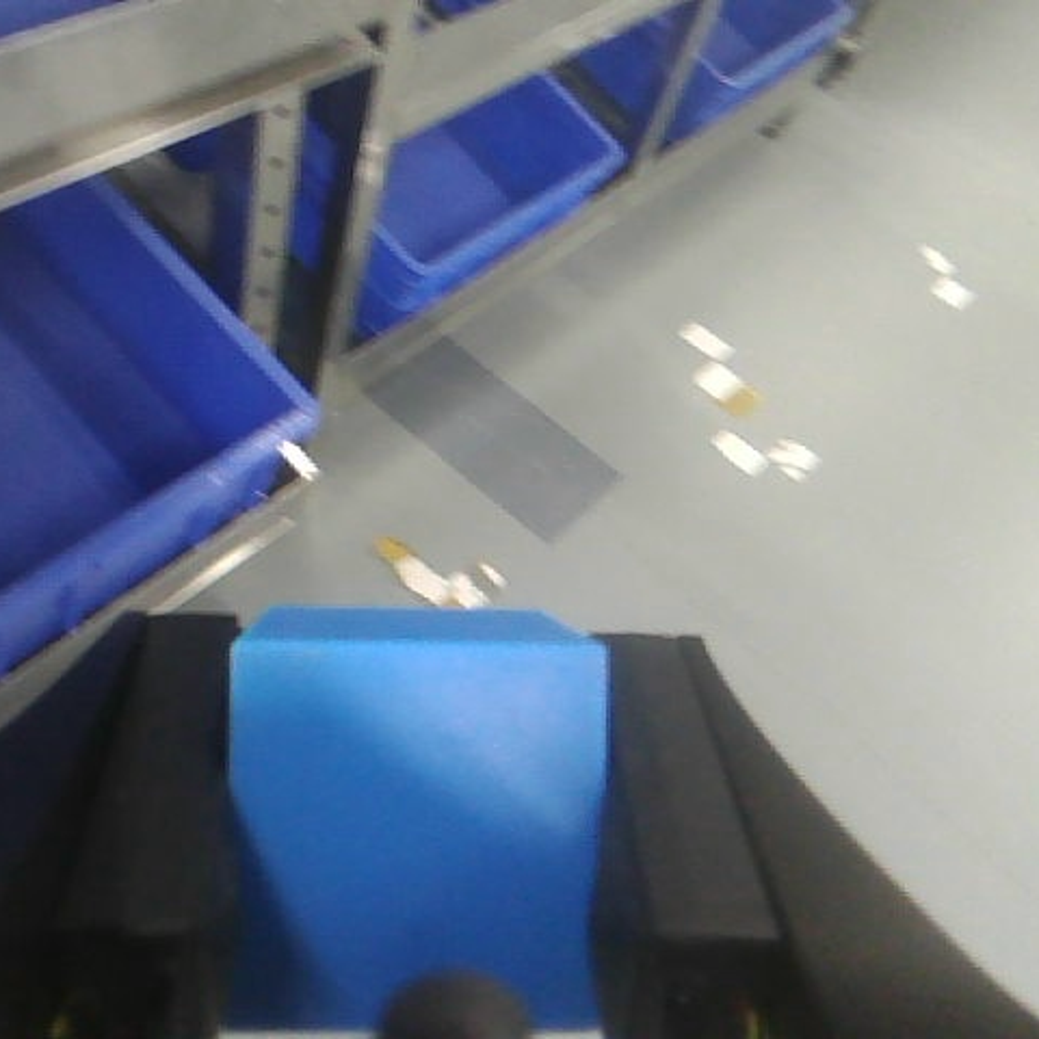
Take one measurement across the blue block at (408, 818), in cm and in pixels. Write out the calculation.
Actual size ≈ 3.3 cm
Edge pixels: (241, 818), (598, 818)
Apparent size = 598 - 241 = 357 px
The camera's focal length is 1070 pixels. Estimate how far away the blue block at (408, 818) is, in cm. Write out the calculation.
Depth = focal length * actual size / apparent size = 1070 * 3.3 / 357 = 9.9 cm
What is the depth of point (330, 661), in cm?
9.9
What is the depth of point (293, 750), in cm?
9.9
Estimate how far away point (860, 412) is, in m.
1.600
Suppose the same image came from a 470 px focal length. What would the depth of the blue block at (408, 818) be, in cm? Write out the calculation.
Depth = focal length * actual size / apparent size = 470 * 3.3 / 357 = 4.3 cm
